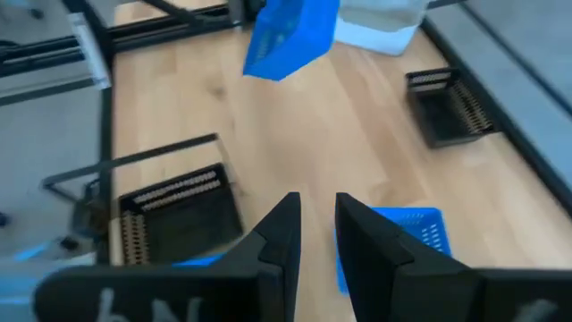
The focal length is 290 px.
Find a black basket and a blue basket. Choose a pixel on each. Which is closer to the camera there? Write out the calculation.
Black basket: at (453, 121), depth ≈ 55.8 cm
Blue basket: at (420, 220), depth ≈ 42.6 cm
Compare the depths: 42.6 < 55.8
Closer to the camera: blue basket
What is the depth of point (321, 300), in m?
0.414
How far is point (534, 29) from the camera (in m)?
2.137
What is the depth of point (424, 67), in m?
0.626
